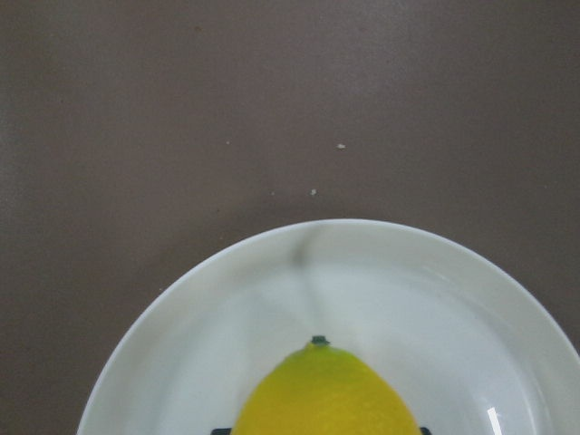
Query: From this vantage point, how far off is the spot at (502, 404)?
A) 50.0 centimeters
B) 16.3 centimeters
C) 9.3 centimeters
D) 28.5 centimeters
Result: B)
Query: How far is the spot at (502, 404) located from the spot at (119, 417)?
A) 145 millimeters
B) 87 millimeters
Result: A)
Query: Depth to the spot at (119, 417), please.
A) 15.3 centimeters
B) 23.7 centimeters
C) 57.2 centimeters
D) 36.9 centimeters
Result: A)
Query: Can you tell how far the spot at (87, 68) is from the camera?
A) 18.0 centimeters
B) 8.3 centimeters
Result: A)
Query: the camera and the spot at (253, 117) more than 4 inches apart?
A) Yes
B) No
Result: A)
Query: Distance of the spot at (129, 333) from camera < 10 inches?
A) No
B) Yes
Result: B)
